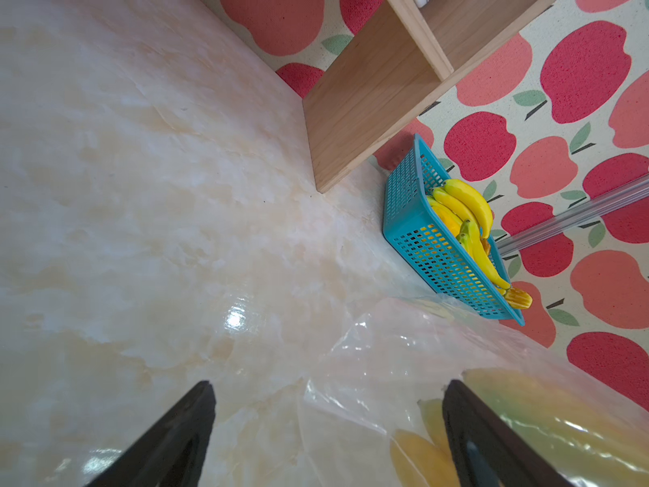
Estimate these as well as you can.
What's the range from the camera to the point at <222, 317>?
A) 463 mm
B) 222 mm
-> B
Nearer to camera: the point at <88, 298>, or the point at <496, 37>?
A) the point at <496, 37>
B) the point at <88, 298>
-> B
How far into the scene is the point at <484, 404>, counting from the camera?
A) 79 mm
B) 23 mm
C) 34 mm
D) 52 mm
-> A
